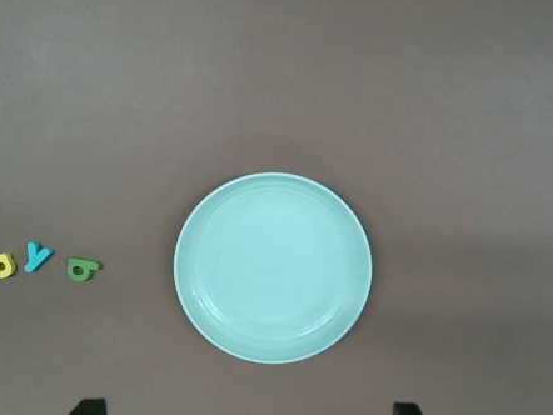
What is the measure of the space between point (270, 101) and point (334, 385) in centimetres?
31.3

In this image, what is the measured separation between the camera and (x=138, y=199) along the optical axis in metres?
0.505

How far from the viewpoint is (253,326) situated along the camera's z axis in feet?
1.686

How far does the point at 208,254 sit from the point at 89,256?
128 millimetres

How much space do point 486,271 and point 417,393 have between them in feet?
0.507

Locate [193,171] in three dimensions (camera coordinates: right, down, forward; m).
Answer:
(-0.085, -0.036, 0.499)

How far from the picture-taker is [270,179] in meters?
0.478

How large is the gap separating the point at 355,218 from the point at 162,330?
0.799ft

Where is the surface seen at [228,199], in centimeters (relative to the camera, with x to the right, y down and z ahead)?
(-4.8, -0.8, 49.2)

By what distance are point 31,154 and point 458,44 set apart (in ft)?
1.441

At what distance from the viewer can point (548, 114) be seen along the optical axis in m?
0.477

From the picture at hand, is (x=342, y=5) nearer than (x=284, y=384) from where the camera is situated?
Yes

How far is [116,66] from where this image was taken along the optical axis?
0.487 meters

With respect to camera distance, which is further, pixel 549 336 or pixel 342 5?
pixel 549 336

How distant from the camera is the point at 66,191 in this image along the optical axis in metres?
0.506

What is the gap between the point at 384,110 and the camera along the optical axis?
19.01 inches

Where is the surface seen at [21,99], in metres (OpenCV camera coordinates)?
(-0.255, -0.108, 0.494)

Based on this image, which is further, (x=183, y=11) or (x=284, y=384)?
(x=284, y=384)

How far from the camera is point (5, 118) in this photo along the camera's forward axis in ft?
1.633

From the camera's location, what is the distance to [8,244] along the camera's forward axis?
517 mm

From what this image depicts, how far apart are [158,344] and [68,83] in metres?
0.287
